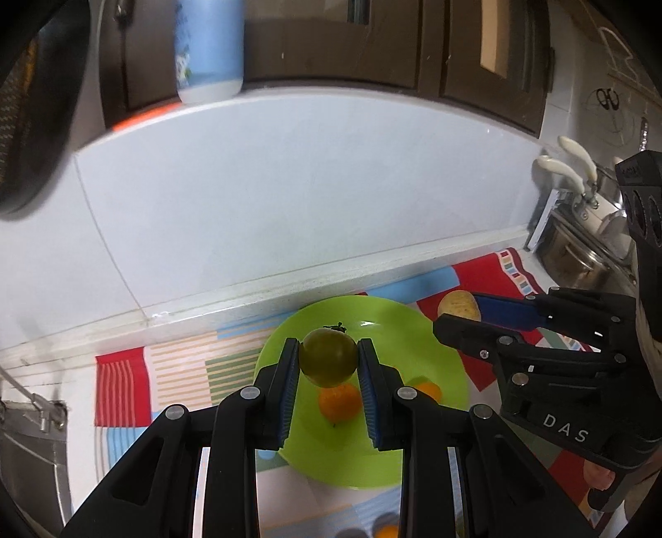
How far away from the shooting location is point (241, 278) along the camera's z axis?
26.3cm

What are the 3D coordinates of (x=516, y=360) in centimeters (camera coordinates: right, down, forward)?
(8.0, 3.3, 8.2)

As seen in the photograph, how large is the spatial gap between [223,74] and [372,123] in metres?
0.14

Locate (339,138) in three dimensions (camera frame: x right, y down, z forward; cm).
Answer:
(1.0, -12.6, 19.9)

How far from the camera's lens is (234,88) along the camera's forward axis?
0.15 metres

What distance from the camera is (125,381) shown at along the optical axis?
211 mm

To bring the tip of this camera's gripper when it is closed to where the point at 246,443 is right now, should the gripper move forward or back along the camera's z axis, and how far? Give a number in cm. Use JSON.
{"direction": "back", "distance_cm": 7.4}

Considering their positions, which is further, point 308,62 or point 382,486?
point 308,62

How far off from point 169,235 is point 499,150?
422 millimetres

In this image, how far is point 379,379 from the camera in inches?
3.41

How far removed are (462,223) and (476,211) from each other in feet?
0.11

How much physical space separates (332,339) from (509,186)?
16.42 inches

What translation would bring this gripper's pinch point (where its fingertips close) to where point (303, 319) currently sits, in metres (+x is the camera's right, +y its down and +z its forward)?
(-0.027, 0.009, 0.152)

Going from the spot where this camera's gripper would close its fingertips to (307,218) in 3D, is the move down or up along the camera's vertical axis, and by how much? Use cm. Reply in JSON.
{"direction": "up", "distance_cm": 9.6}

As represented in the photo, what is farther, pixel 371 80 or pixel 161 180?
pixel 371 80

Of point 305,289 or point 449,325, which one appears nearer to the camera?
point 449,325

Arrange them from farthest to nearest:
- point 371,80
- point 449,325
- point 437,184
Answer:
1. point 437,184
2. point 371,80
3. point 449,325

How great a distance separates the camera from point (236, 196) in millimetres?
202

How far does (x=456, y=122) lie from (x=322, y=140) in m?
0.16

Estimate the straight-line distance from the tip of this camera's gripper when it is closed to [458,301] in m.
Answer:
0.08

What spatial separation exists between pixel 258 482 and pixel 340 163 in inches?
11.85

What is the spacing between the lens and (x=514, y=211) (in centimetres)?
38.1

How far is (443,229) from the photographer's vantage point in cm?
33.3

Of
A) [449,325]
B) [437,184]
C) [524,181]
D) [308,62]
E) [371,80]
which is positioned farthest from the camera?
[524,181]

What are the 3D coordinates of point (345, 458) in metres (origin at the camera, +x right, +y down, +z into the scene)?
(0.015, 0.154, 0.181)

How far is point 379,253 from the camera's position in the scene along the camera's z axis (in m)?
0.32

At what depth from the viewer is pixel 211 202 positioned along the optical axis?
0.20 metres
